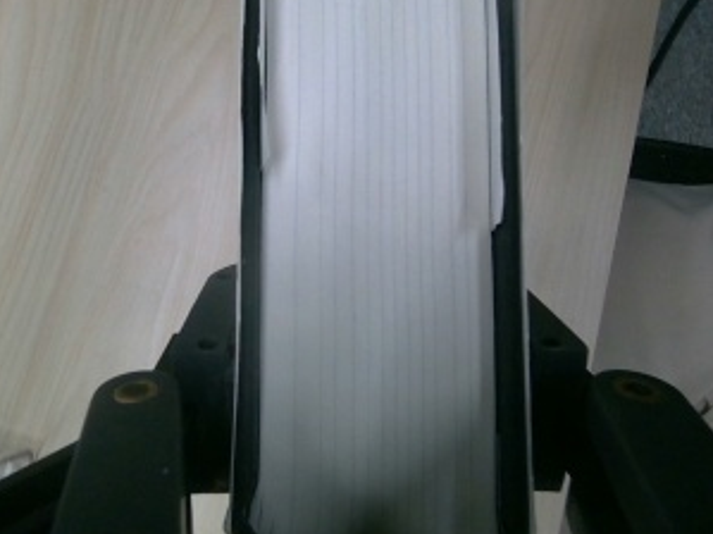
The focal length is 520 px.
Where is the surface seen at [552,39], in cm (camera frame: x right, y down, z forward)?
(11.3, -13.3, 31.2)

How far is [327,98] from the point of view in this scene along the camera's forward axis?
0.077 metres

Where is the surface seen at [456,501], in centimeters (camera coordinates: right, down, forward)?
(1.4, 3.3, 7.5)

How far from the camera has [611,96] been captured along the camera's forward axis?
12.24 inches

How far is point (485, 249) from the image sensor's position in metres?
0.076

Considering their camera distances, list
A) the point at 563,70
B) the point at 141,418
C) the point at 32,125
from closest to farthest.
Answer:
the point at 141,418, the point at 32,125, the point at 563,70

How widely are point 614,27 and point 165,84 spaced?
10.38 inches

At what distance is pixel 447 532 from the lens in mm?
75

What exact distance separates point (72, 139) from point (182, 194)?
2.81 inches

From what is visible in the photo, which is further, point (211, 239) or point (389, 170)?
point (211, 239)

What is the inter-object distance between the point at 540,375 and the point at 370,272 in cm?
3.1

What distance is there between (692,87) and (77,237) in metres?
1.210

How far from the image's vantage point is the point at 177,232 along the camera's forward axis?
0.278m

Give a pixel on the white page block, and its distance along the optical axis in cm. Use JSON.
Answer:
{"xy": [375, 270], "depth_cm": 7.6}

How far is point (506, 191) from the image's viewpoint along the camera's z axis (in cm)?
7.7

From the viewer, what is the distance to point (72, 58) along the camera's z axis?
28.6cm

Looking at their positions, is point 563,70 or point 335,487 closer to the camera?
point 335,487

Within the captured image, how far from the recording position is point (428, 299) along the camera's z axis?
0.249 ft
